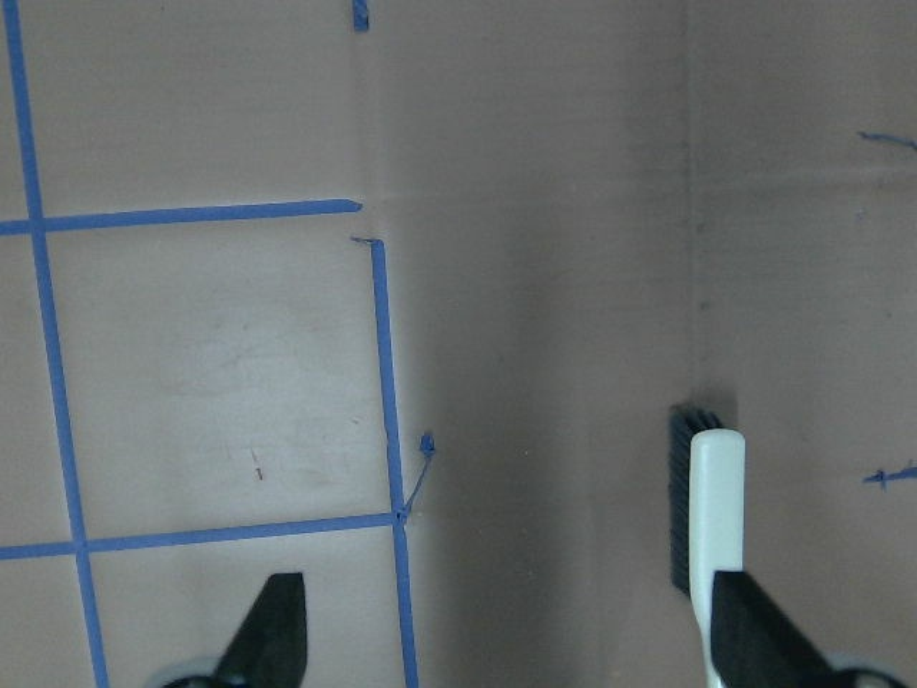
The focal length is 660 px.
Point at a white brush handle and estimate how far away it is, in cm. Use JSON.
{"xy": [718, 450], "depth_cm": 46.8}
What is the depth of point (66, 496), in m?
0.495
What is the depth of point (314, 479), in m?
0.507
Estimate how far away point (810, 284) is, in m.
0.515
